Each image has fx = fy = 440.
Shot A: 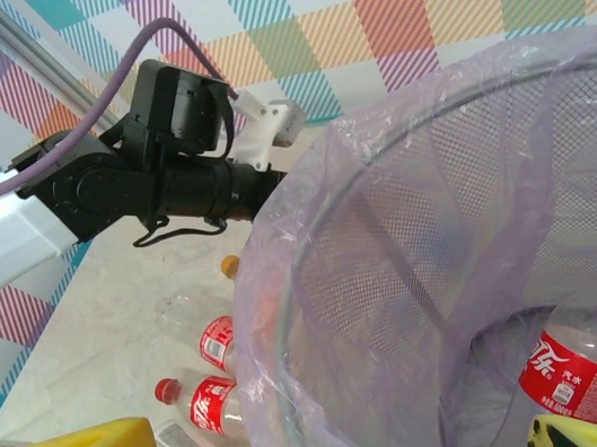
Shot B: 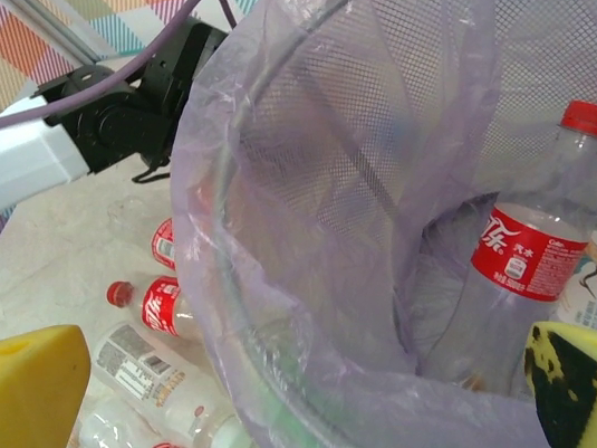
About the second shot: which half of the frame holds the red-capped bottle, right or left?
Right
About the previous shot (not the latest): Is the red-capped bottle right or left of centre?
Right
